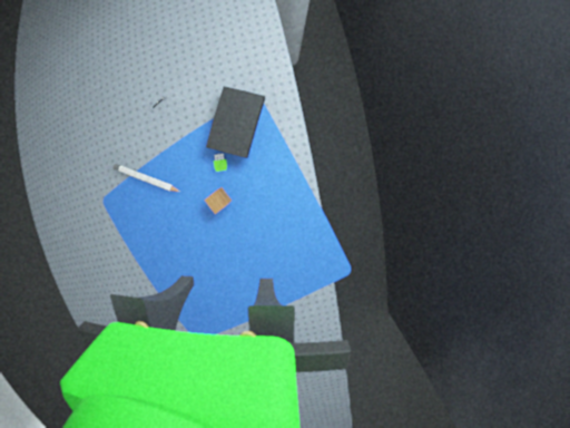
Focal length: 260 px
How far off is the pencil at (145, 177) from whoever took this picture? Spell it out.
forty centimetres

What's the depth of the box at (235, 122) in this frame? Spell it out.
thirty-seven centimetres

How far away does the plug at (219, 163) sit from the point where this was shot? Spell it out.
forty centimetres

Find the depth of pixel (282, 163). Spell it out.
forty-one centimetres

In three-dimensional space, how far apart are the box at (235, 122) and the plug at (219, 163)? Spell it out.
seven centimetres

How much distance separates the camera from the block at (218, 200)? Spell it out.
thirty-nine centimetres

